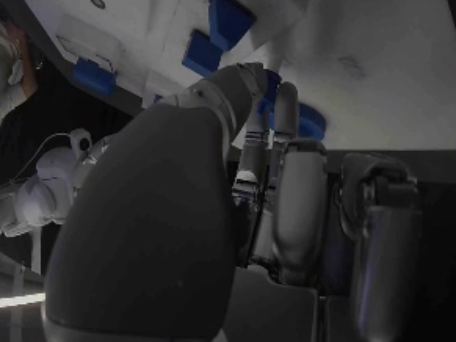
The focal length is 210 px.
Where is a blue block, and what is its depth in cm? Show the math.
Pixel: (229, 21)
Edge pixels: (210, 38), (237, 3)
Span in pixels = sqrt((237 - 210)^2 + (38 - 3)^2) = 44 px
Actual span: about 2.0 cm
Depth = focal length * actual span / span in pixels = 210 * 2.0 / 44 = 9.5 cm
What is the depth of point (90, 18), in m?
0.17
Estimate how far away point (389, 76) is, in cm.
9.2
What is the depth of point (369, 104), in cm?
12.4
